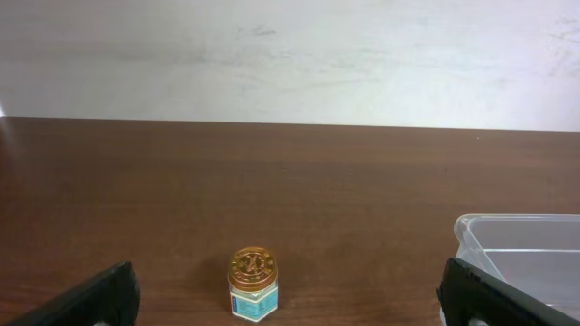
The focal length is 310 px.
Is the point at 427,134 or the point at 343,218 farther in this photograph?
the point at 427,134

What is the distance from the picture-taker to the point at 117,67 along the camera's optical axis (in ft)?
1.909

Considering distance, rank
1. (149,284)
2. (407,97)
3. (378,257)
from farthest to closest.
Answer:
(407,97) → (378,257) → (149,284)

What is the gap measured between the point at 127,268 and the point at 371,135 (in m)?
0.560

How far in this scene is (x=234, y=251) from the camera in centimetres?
33.3

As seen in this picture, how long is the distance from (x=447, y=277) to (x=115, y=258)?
327mm

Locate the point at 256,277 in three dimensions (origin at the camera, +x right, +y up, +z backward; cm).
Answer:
(-2.7, -9.2, -25.0)

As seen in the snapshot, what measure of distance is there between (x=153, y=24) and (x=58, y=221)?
0.363 metres

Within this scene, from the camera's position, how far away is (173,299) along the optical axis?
0.920 feet

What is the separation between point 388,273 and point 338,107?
15.10 inches

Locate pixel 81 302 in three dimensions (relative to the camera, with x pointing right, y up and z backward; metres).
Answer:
(-0.047, -0.032, -0.070)

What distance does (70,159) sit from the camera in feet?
1.581

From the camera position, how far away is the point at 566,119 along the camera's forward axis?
64.2cm

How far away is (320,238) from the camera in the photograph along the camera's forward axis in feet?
1.169

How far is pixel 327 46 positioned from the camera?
0.573m

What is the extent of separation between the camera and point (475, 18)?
0.552m

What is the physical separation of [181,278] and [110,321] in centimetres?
23.7

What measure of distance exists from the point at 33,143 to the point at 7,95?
0.563 feet

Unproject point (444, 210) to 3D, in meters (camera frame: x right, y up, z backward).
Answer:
(0.204, -0.063, -0.411)

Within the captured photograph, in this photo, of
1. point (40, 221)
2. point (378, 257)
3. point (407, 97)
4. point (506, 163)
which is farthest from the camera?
point (407, 97)

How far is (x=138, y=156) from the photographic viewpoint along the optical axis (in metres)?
0.499

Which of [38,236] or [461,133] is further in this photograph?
[461,133]

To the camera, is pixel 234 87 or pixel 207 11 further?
pixel 234 87
